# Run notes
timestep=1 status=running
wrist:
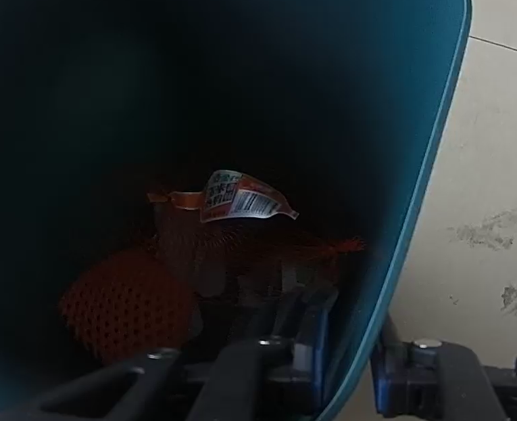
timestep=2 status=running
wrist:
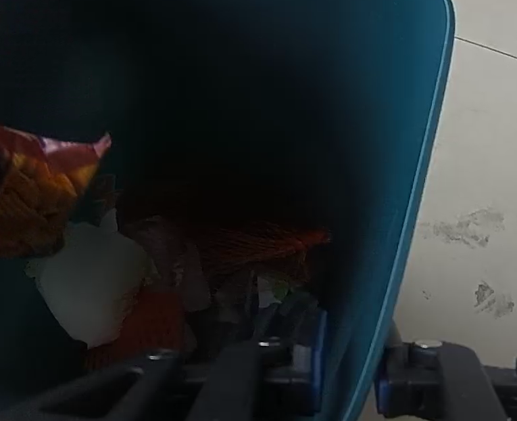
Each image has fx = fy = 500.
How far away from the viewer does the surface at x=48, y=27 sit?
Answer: The distance from the camera to the surface at x=48, y=27 is 23.7 cm.
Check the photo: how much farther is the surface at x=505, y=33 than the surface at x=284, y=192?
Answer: The depth gap between the surface at x=284, y=192 and the farther surface at x=505, y=33 is 18.0 cm.
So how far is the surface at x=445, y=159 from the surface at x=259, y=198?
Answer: Going straight from the surface at x=445, y=159 to the surface at x=259, y=198 covers 20.7 cm.
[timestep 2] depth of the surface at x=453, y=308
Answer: The surface at x=453, y=308 has a depth from the camera of 39.1 cm.
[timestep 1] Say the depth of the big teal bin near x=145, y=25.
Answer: The camera is separated from the big teal bin near x=145, y=25 by 25.1 cm.
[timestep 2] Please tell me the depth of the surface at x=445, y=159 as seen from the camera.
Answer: The image puts the surface at x=445, y=159 at a depth of 45.0 cm.
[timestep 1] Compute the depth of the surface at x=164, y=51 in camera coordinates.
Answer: The distance between the lens and the surface at x=164, y=51 is 26.5 cm.
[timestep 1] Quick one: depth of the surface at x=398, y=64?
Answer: The camera sees the surface at x=398, y=64 at a depth of 18.9 cm.
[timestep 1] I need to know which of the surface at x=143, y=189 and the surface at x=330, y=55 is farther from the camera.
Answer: Seen from the camera, of the surface at x=143, y=189 and the surface at x=330, y=55 the further one is the surface at x=143, y=189.
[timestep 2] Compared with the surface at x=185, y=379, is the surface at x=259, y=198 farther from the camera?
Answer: Yep
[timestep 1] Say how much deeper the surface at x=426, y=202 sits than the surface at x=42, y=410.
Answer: Seen from the camera, the surface at x=426, y=202 lies further off than the surface at x=42, y=410 by about 35.8 cm.
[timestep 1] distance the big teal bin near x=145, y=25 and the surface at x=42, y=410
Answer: Going straight from the big teal bin near x=145, y=25 to the surface at x=42, y=410 covers 22.4 cm.
